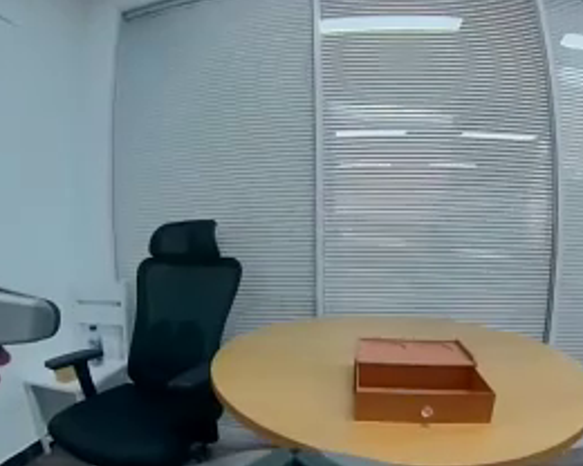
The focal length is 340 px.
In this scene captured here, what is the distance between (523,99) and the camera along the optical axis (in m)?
1.36

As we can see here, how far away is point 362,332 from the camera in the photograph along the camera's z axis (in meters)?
1.08

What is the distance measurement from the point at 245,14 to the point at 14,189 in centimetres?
140.0

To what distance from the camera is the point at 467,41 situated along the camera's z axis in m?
1.41

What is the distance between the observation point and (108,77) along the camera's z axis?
1.72m

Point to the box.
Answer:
[424, 384]

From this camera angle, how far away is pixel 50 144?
159.8 centimetres

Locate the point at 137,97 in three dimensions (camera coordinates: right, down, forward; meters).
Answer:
(-0.809, -0.736, 1.712)

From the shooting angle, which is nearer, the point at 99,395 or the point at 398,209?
the point at 99,395

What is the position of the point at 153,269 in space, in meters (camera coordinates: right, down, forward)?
(-0.623, 0.155, 1.470)

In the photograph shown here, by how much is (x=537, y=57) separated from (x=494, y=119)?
424mm

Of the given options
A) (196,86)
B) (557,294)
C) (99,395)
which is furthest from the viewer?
(196,86)

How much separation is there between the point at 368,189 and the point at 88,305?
5.107 feet

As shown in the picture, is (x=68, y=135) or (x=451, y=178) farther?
(x=68, y=135)

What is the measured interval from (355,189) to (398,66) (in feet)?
2.00

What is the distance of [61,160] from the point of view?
1.67 m

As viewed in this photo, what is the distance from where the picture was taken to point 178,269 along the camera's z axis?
143.1 cm

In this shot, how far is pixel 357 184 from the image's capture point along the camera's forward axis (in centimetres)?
149.6
